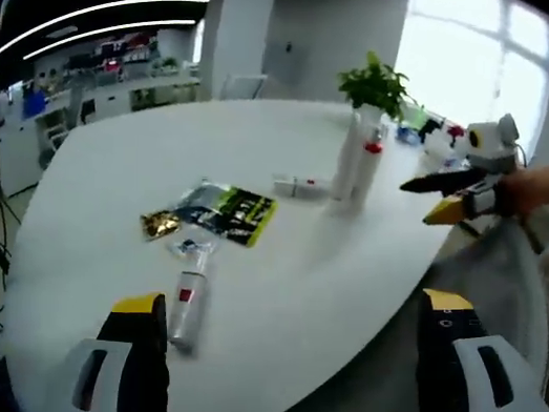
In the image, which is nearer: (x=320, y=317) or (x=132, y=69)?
(x=320, y=317)

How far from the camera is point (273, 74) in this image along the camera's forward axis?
3105 mm

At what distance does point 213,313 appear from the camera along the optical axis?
21.9 cm

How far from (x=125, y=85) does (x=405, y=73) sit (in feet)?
10.537

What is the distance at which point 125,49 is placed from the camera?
293.2 centimetres

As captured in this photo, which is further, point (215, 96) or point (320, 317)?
point (215, 96)

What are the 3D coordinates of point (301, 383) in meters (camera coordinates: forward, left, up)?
(0.164, -0.024, -0.172)

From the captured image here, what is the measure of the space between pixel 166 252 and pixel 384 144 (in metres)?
0.888

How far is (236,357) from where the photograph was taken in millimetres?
181

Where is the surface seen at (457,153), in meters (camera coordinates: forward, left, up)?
(0.757, -0.848, 0.239)

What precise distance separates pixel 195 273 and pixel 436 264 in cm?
37.5

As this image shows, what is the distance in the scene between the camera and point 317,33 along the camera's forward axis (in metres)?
2.276

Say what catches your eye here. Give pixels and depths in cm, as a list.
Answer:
- small bottle (188, 303): 19.6 cm
- plant (374, 85): 86.8 cm
- white desk (295, 288): 26.0 cm
- small wrapper (159, 224): 31.3 cm

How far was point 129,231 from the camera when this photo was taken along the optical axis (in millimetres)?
293

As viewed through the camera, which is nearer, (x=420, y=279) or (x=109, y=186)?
(x=420, y=279)

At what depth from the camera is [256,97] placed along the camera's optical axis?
1478mm

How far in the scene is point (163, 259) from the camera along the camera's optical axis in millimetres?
267

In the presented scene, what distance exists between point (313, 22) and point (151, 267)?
3320 millimetres
